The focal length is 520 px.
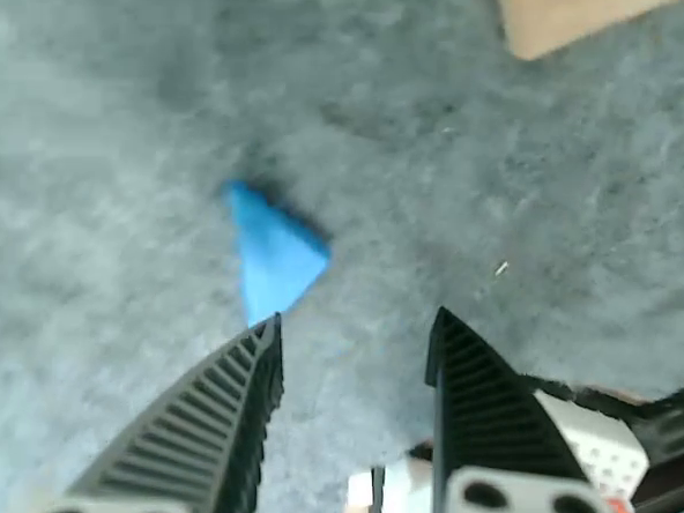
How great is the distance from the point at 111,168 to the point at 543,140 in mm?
96

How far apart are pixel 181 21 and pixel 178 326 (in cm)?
7.6

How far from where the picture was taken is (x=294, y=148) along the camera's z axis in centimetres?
11.4

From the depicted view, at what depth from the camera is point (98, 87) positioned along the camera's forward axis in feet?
0.331

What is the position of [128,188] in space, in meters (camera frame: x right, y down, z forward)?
(-0.046, -0.015, 0.113)

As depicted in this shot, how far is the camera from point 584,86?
0.380 feet

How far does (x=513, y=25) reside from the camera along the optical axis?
10.0 centimetres

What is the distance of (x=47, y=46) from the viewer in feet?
0.314

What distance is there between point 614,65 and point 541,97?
0.016 meters

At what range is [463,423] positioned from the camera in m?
0.090

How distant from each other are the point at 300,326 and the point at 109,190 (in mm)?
60

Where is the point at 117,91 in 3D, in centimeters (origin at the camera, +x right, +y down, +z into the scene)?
(-4.4, -3.2, 10.2)

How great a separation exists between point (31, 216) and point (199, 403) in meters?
0.059

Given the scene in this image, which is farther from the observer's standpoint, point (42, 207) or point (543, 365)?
point (543, 365)

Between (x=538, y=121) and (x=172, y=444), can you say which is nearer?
(x=172, y=444)

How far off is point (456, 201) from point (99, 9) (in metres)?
0.085

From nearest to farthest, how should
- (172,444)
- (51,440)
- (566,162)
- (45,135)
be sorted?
1. (172,444)
2. (45,135)
3. (566,162)
4. (51,440)

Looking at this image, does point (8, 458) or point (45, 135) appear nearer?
point (45, 135)

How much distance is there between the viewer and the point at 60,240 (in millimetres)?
119

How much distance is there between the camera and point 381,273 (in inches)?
5.43

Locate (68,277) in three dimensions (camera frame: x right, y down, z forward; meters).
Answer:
(-0.065, 0.005, 0.125)

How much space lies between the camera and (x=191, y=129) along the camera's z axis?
10.8 centimetres

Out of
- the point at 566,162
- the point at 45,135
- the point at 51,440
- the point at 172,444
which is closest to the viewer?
the point at 172,444
